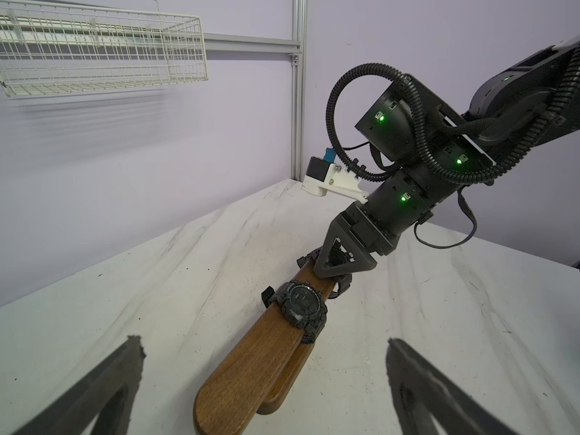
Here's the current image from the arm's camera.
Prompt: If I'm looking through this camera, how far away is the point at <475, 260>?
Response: 52.6 centimetres.

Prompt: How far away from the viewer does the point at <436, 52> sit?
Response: 57.4 centimetres.

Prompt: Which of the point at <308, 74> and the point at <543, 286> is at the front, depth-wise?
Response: The point at <543, 286>.

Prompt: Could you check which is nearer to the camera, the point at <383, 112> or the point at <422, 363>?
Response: The point at <422, 363>.

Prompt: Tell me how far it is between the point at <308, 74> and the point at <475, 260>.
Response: 64.5 centimetres.

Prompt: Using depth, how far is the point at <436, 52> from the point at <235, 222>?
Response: 59.0 centimetres.

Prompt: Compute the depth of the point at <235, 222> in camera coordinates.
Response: 62.9 centimetres.

